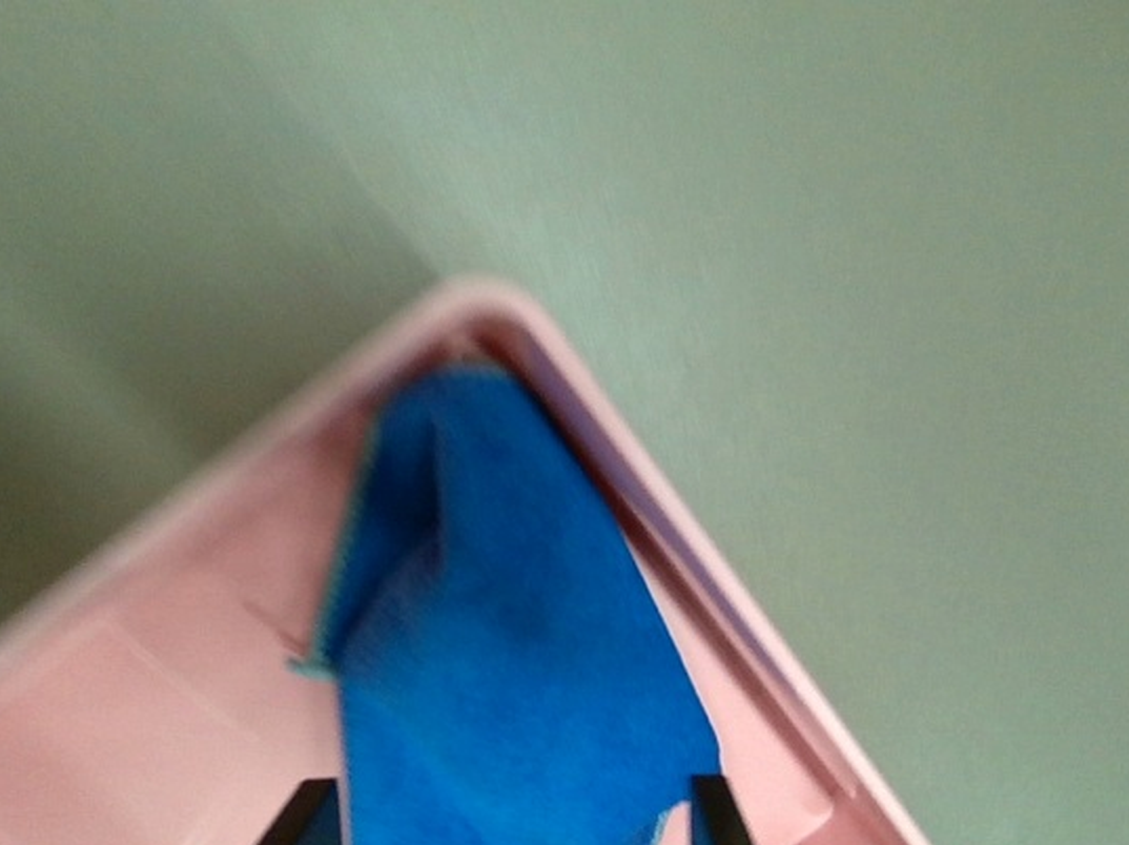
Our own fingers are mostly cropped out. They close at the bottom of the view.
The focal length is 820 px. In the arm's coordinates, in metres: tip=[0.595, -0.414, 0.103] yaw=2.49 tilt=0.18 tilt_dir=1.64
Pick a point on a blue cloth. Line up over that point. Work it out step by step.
Blue cloth: at (526, 724)
Where the gripper would land: (500, 656)
Gap right in the image: about 0.006 m
Gap up in the image: about -0.022 m
Image right, in the arm's axes = (cos(yaw), sin(yaw)) = (cos(2.49), sin(2.49)) = (-0.795, 0.606)
Image up, in the arm's axes = (-sin(yaw), cos(yaw)) = (-0.606, -0.795)
Move = gap right * image right + gap up * image up = 0.006 * (-0.795, 0.606) + (-0.022) * (-0.606, -0.795) = (0.009, 0.021) m
New position = tip + move = (0.595, -0.414) + (0.009, 0.021) = (0.604, -0.393) m
Length of the move = sqrt(0.009^2 + 0.021^2) = 0.023 m
Lined up already (within 0.02 m)? 0.023 >= 0.02, so no
